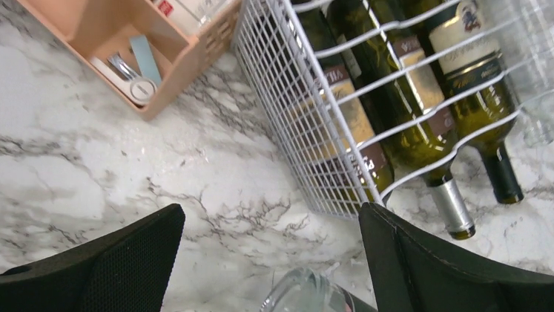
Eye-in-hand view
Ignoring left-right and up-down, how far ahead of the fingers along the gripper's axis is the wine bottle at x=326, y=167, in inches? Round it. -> In the pointing direction, the distance still to close between the jaws and the wine bottle at x=326, y=167 is 3 inches.
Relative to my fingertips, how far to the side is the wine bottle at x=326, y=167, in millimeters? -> The lateral shift required before the jaws line up with the wine bottle at x=326, y=167 is 40 millimeters right.
